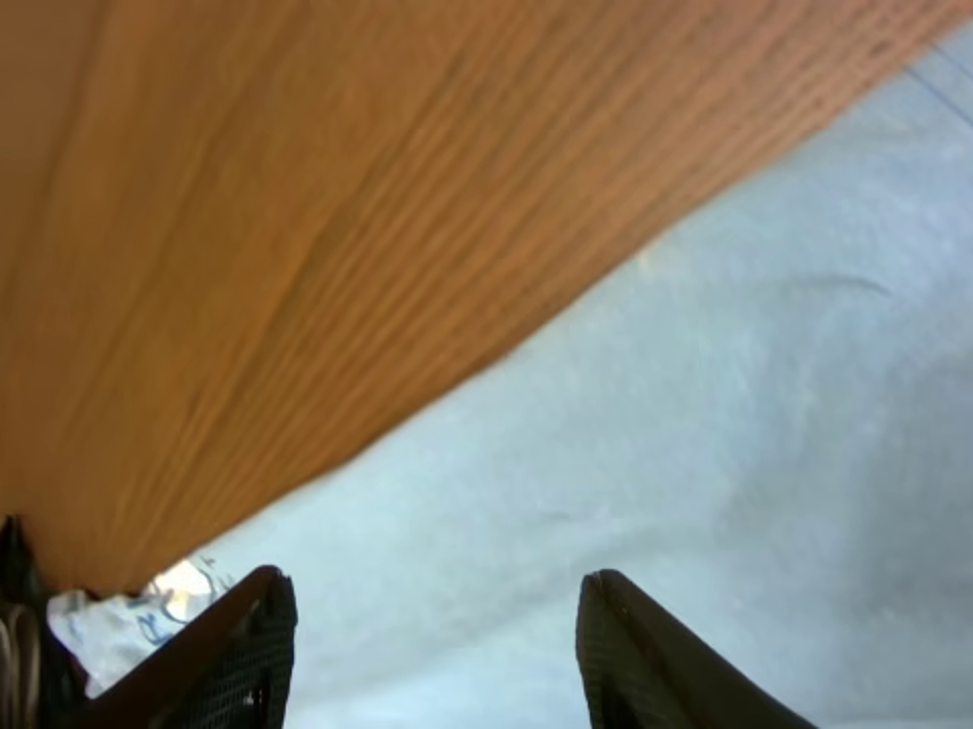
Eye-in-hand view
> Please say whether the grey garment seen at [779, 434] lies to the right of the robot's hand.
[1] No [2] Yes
[2] Yes
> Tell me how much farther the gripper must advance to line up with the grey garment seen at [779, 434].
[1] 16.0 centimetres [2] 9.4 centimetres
[2] 9.4 centimetres
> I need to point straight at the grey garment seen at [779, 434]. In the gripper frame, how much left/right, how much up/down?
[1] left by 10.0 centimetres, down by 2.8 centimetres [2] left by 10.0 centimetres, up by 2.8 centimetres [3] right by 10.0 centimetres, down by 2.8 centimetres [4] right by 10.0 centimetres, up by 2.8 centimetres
[3] right by 10.0 centimetres, down by 2.8 centimetres
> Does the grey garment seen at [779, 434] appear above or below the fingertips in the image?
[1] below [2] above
[2] above
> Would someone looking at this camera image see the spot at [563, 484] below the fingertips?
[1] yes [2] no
[2] no
